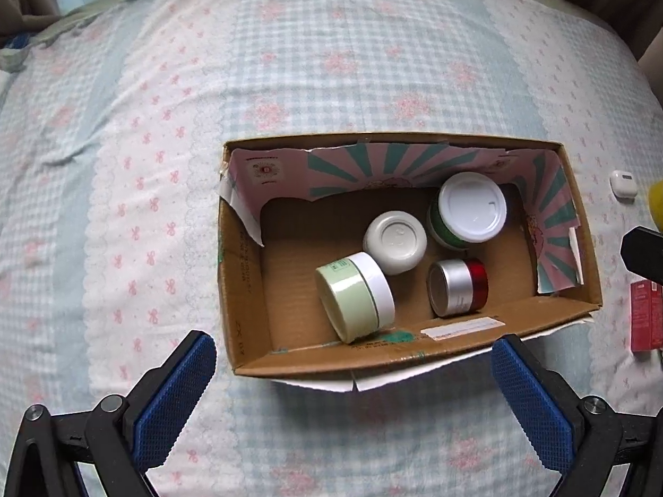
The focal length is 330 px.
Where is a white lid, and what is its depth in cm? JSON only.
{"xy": [474, 210], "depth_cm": 28.5}
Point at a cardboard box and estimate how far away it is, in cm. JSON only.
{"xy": [279, 330], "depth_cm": 29.0}
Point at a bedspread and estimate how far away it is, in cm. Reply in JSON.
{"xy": [82, 263], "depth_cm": 28.0}
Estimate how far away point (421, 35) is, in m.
0.40
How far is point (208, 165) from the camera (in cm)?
32.3
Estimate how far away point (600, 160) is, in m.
0.39
